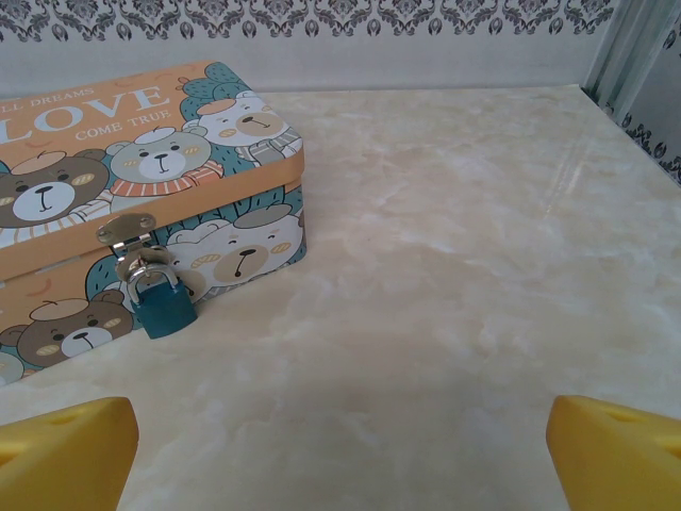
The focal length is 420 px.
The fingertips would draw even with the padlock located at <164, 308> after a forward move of 98 mm.
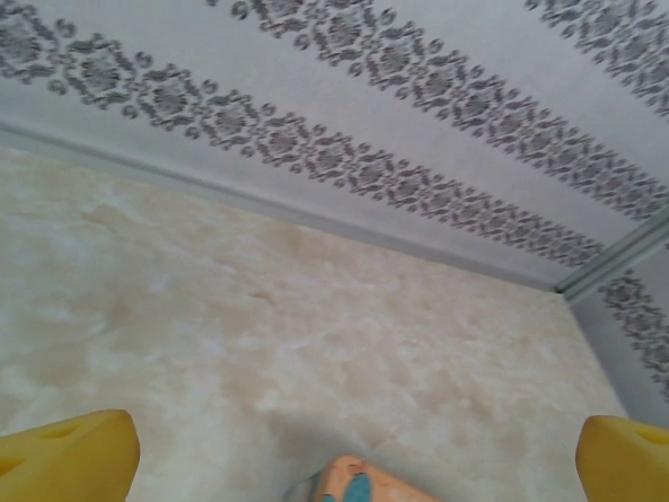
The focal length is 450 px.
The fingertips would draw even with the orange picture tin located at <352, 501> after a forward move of 119 mm.
